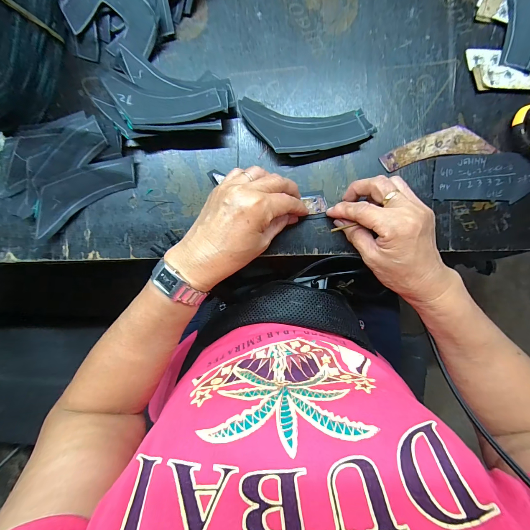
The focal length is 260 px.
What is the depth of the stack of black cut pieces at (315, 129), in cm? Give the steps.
Opposite edges: (241, 115), (376, 130)
Physical span ≈ 15.0 cm
Span in the image = √((376 - 241)² + (130 - 115)²) = 136 px
Distance = focal length × physical span / span in the image = 260 × 15.0 / 136 = 28.7 cm
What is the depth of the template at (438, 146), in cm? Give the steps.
Opposite edges: (379, 160), (486, 140)
Physical span ≈ 12.1 cm
Span in the image = √((486 - 379)² + (160 - 140)²) = 109 px
Distance = focal length × physical span / span in the image = 260 × 12.1 / 109 = 28.9 cm
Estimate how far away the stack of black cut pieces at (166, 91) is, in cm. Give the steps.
Opposite edges: (100, 80), (221, 121)
Physical span ≈ 13.9 cm
Span in the image = √((221 - 100)² + (121 - 80)²) = 128 px
Distance = focal length × physical span / span in the image = 260 × 13.9 / 128 = 28.2 cm
